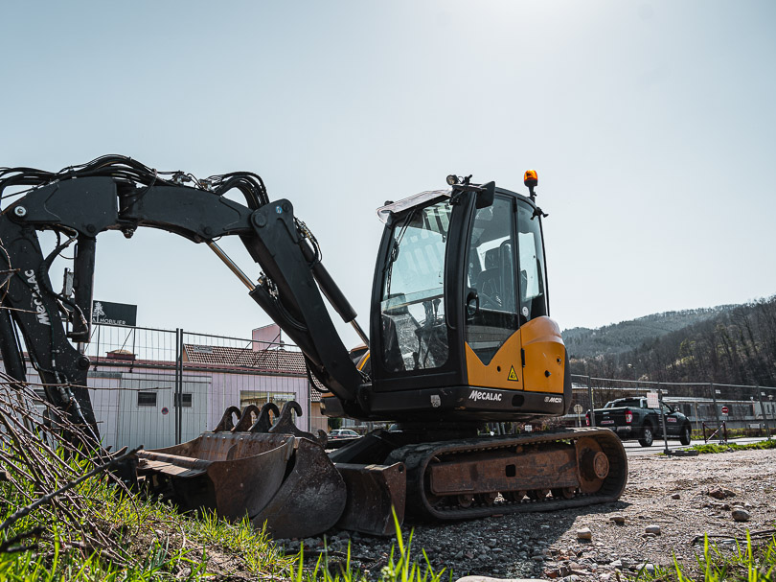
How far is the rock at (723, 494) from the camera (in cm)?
629.7
